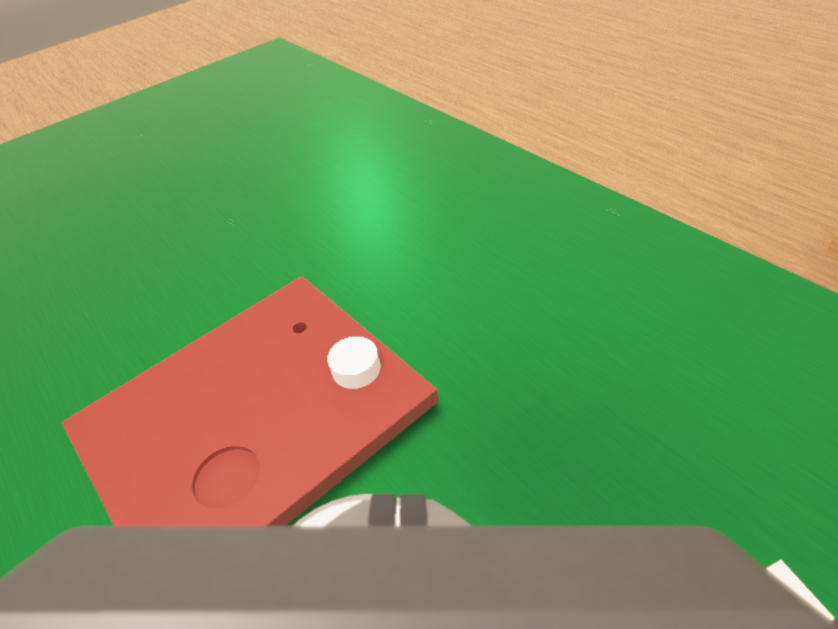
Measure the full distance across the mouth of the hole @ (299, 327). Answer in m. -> 0.010 m
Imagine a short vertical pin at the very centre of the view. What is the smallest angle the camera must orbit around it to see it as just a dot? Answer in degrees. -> 44°
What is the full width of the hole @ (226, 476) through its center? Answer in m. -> 0.038 m
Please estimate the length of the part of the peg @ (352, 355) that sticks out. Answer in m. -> 0.014 m
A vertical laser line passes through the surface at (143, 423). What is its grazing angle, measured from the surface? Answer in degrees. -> 90°
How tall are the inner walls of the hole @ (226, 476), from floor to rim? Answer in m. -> 0.004 m
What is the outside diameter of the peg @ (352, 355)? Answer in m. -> 0.031 m
